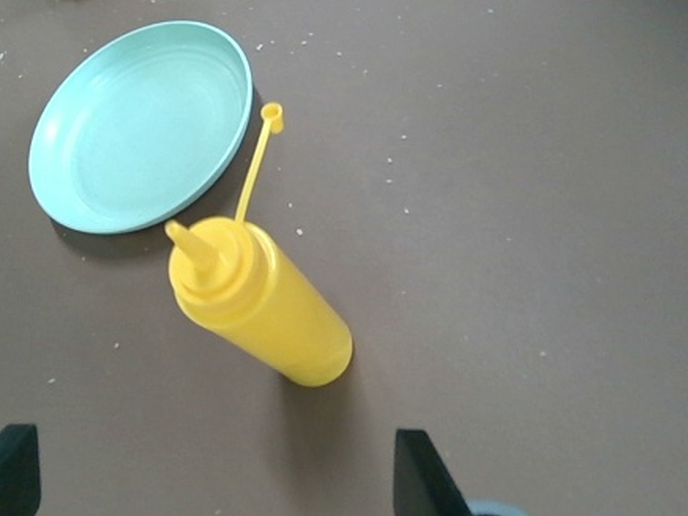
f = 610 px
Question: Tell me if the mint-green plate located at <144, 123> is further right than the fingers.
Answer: No.

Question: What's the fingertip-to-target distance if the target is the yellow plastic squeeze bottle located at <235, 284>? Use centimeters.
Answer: Roughly 7.6 cm.

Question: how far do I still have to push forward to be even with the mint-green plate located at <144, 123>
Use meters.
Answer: Roughly 0.352 m.

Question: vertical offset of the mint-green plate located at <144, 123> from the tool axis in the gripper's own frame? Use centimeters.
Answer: Up 9.9 cm.

